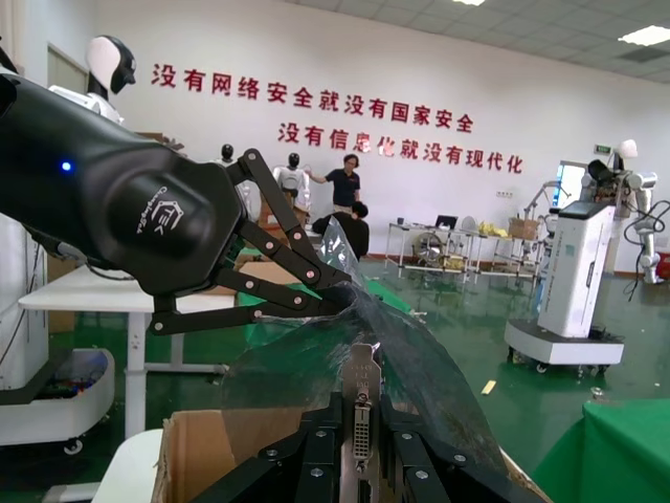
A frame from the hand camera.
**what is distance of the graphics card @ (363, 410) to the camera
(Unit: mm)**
138 mm.

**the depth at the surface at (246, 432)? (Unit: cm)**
18.6 cm.

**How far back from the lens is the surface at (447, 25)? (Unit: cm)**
529.9 cm.

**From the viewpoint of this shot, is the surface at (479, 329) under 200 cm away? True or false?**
False.

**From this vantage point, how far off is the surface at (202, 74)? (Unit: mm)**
5137 mm.

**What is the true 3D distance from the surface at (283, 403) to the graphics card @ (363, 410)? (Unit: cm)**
5.4 cm.

